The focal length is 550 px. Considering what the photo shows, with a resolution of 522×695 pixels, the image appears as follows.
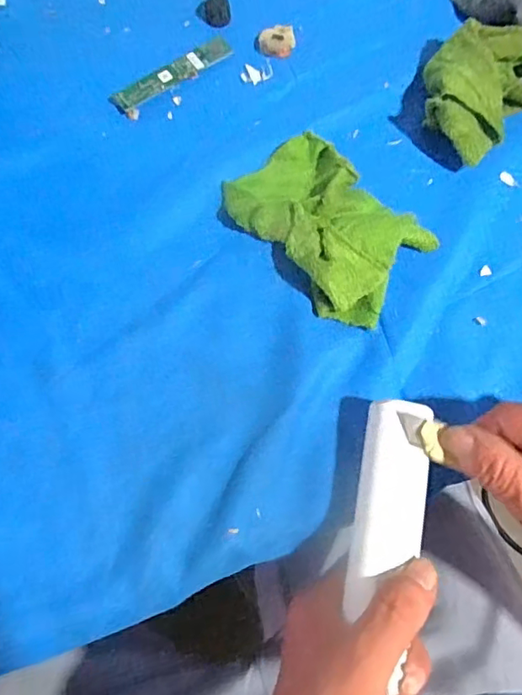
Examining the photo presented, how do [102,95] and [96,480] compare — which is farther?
[102,95]

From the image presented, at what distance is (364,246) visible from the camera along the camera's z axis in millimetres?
345

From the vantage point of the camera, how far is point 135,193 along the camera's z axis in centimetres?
37.4

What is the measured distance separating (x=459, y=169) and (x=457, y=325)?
0.376 feet

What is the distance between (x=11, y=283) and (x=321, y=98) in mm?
248

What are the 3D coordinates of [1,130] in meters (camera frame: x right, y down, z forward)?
(-0.181, -0.151, 0.385)

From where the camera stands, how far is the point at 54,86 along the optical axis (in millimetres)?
397

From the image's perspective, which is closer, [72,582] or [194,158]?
[72,582]

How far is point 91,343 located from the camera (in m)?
0.339

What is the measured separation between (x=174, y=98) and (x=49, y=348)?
0.648 feet

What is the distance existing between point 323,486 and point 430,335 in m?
0.116

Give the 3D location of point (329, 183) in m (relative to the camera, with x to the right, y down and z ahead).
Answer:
(0.044, -0.106, 0.356)

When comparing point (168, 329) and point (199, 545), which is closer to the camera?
point (199, 545)

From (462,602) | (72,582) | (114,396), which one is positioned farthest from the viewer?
(462,602)

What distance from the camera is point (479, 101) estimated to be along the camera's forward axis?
1.201 ft

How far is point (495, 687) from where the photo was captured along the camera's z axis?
357 mm

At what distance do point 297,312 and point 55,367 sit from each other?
5.96 inches

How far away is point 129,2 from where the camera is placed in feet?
1.372

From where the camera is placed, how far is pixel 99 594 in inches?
11.62

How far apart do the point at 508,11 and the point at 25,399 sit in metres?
0.417

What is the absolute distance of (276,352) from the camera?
0.337m

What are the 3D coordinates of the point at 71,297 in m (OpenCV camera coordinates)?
(-0.119, -0.032, 0.348)

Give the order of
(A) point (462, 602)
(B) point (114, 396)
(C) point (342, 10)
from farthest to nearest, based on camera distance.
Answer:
(C) point (342, 10)
(A) point (462, 602)
(B) point (114, 396)
